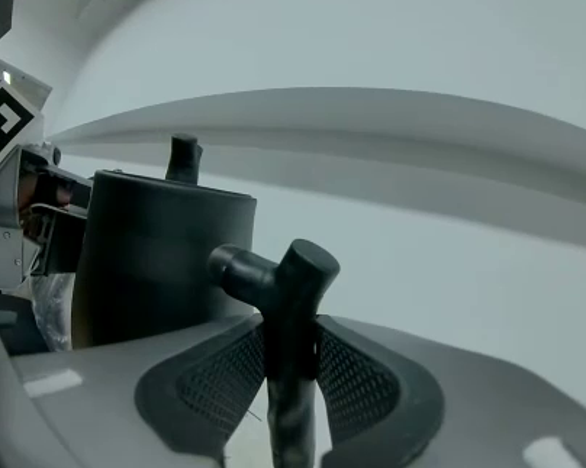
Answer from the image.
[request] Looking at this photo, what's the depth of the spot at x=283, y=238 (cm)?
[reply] ~51.6 cm
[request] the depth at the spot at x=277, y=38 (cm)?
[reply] ~39.0 cm
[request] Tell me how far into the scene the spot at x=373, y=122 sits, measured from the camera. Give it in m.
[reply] ~0.401 m
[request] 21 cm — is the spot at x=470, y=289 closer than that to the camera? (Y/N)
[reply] N
